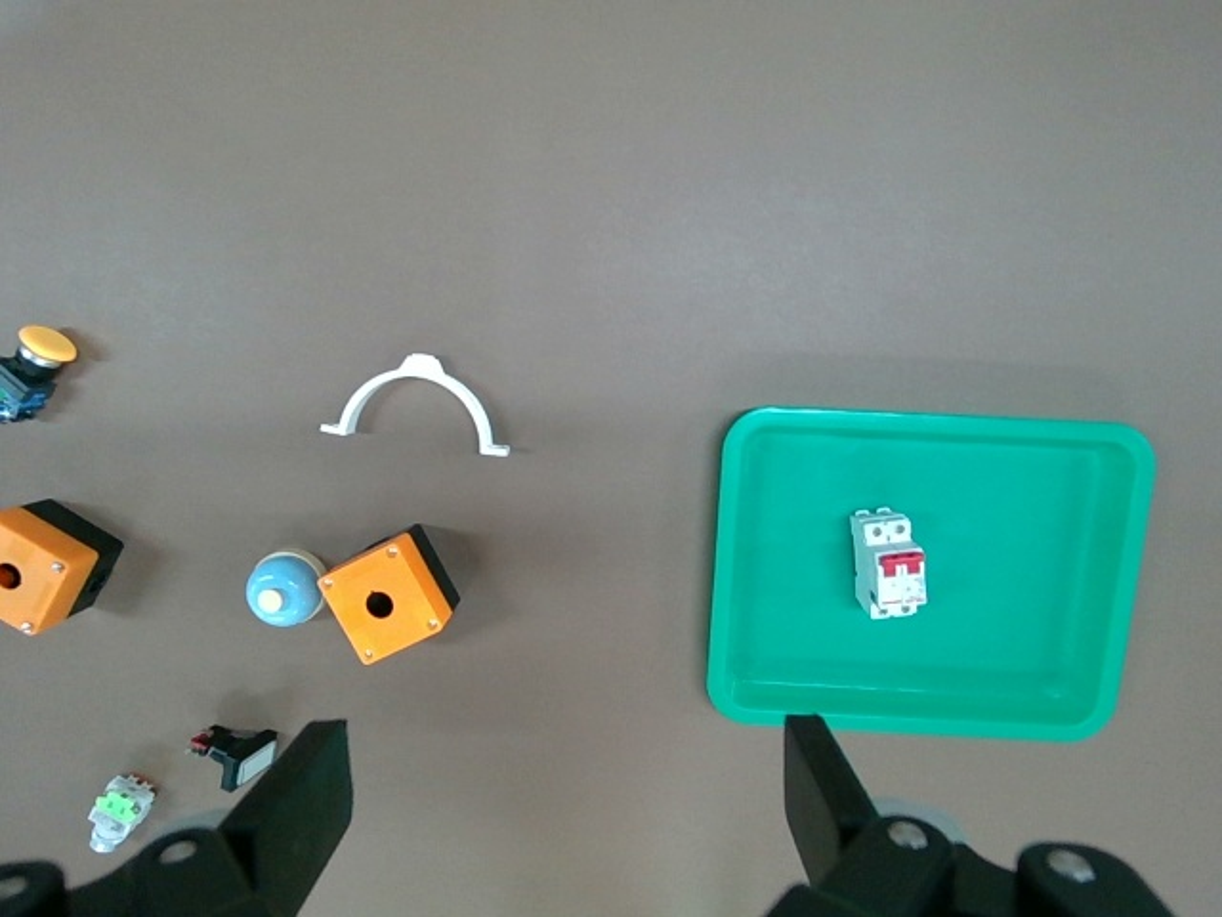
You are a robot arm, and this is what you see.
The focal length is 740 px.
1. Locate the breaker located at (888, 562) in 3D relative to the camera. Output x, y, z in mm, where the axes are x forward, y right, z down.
(542, 201, 74)
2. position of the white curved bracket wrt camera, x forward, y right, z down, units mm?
(587, -153, -78)
